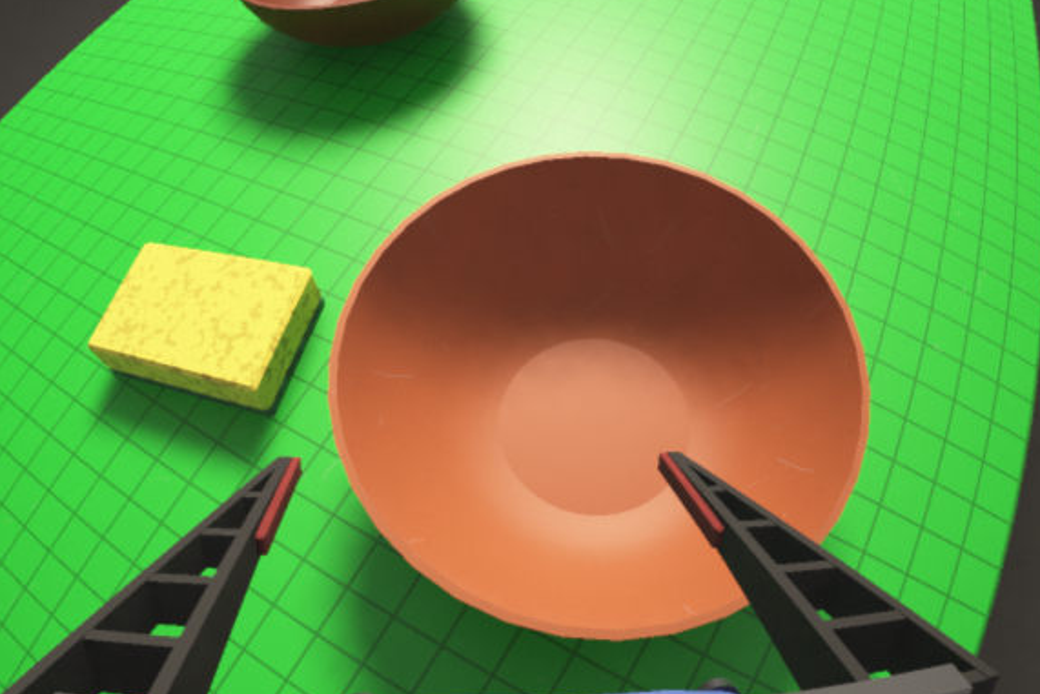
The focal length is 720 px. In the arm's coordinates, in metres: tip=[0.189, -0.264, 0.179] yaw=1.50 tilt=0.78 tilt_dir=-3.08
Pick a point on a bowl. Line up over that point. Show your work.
Bowl: at (578, 385)
Where the gripper would land if it went straight down: (502, 559)
Error right in the picture ≈ 0.034 m
Error up in the picture ≈ 0.076 m
Picture right, in the arm's axes = (cos(yaw), sin(yaw)) = (cos(1.50), sin(1.50)) = (0.071, 0.997)
Picture up, in the arm's axes = (-sin(yaw), cos(yaw)) = (-0.997, 0.071)
Move = error right × picture right + error up × picture up = 0.034 × (0.071, 0.997) + 0.076 × (-0.997, 0.071) = (-0.073, 0.039) m
New position = tip + move = (0.189, -0.264) + (-0.073, 0.039) = (0.116, -0.225) m
Distance to move = √((-0.073)² + 0.039²) = 0.083 m
Lined up already (within 0.02 m)? 0.083 ≥ 0.02, so no
